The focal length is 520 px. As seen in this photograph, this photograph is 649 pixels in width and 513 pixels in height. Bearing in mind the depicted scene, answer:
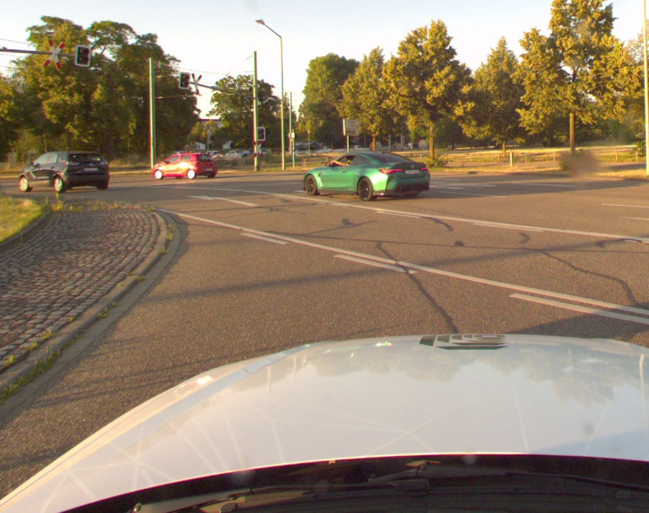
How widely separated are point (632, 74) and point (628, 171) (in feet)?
14.8

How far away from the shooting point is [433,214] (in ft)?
36.9

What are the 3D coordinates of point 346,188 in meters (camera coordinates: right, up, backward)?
(0.70, 1.93, -15.71)

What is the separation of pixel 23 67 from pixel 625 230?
51407 mm

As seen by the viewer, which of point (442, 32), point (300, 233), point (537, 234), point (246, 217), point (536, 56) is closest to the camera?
point (537, 234)

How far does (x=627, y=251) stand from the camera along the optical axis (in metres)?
6.65

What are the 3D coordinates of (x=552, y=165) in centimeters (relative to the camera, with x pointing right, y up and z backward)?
(1357, 496, -2899)

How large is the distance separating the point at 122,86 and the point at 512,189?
40674 millimetres

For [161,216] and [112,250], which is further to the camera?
[161,216]

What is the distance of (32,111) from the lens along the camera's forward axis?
1767 inches

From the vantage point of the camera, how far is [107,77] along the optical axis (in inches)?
1780

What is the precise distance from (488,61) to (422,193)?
27.2 metres

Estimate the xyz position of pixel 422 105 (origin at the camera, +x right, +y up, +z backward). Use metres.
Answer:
(6.19, 9.23, -32.08)

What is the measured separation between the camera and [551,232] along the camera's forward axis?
846 centimetres

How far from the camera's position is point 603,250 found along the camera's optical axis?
268 inches

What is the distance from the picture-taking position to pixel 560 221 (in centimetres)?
950

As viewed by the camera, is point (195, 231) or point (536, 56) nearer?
point (195, 231)

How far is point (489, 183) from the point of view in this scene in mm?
19603

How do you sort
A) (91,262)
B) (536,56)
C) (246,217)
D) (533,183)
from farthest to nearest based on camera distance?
(536,56)
(533,183)
(246,217)
(91,262)

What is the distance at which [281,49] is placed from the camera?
37268 millimetres

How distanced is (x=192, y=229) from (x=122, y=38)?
45.7 m

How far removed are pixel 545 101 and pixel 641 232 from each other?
18.3 meters

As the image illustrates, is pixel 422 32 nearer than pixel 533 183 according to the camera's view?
No
